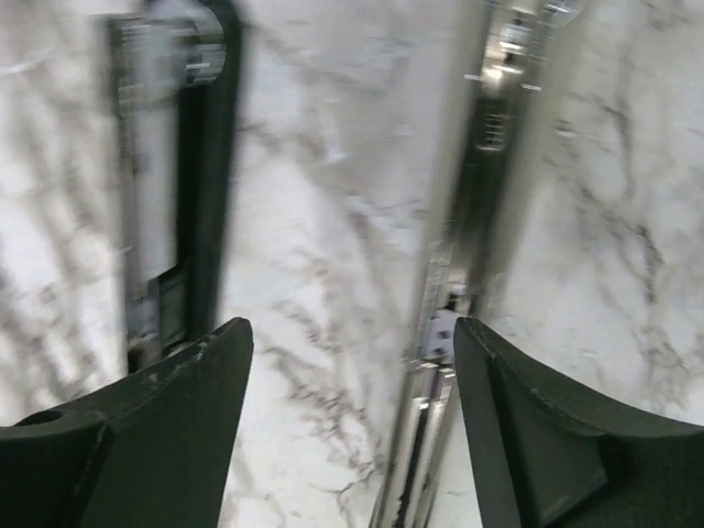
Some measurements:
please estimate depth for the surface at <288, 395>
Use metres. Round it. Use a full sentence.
Relative to the camera, the surface at <288, 395> sits at a depth of 0.24 metres.

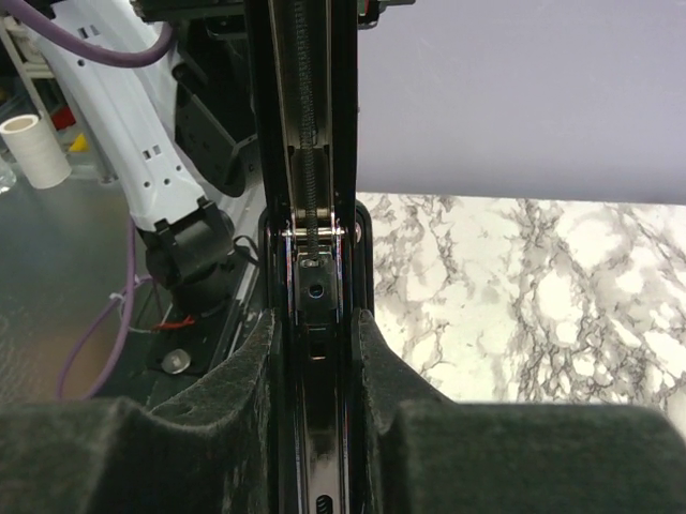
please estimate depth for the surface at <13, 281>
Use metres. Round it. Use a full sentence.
Relative to the camera, the surface at <13, 281> sits at a depth of 0.61 metres.

